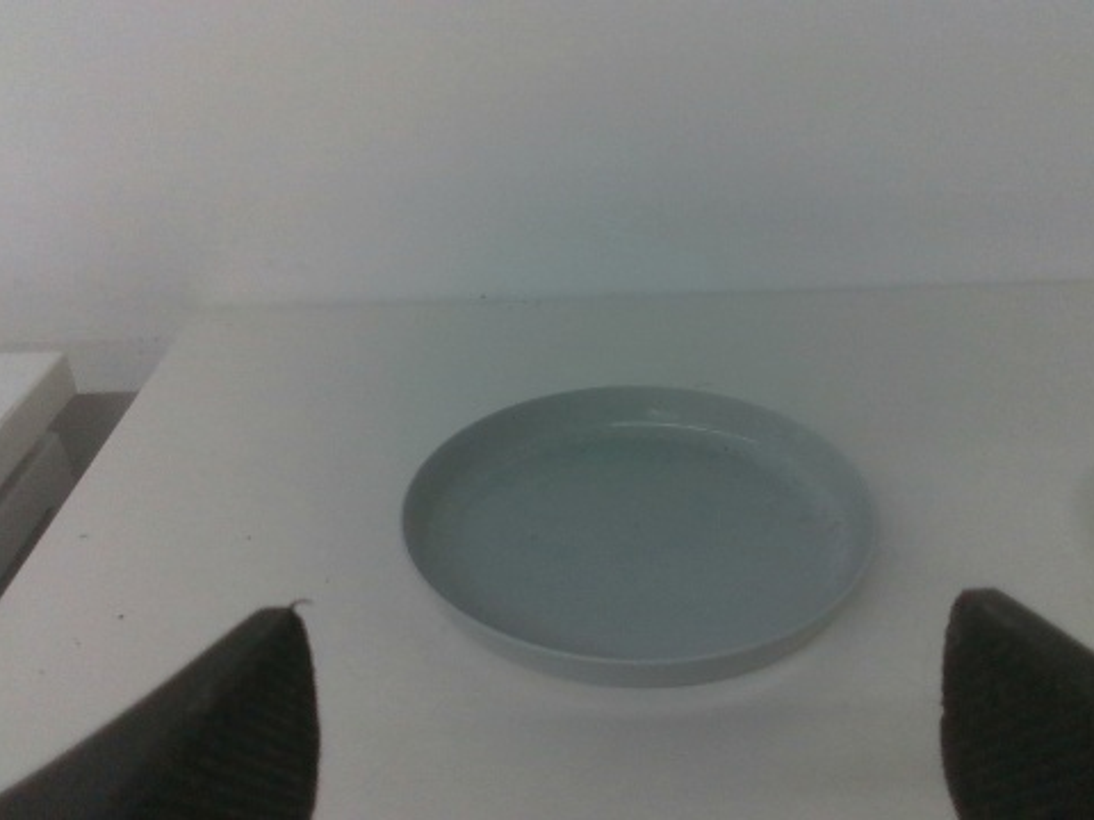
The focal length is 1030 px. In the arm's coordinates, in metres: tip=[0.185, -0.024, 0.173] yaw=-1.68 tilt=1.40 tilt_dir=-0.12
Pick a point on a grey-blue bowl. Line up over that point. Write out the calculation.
Grey-blue bowl: at (643, 529)
Where the gripper would land: below the image
Offset right in the image ≈ 0.021 m
Offset up in the image ≈ 0.247 m
Image right, in the arm's axes = (cos(yaw), sin(yaw)) = (cos(-1.68), sin(-1.68)) = (-0.109, -0.994)
Image up, in the arm's axes = (-sin(yaw), cos(yaw)) = (0.994, -0.109)
Move = offset right * image right + offset up * image up = 0.021 * (-0.109, -0.994) + 0.247 * (0.994, -0.109) = (0.243, -0.048) m
Goal = tip + move = (0.185, -0.024) + (0.243, -0.048) = (0.428, -0.072) m
Distance to move = sqrt(0.243^2 + (-0.048)^2) = 0.248 m
Lined up already (within 0.02 m)? 0.248 >= 0.02, so no
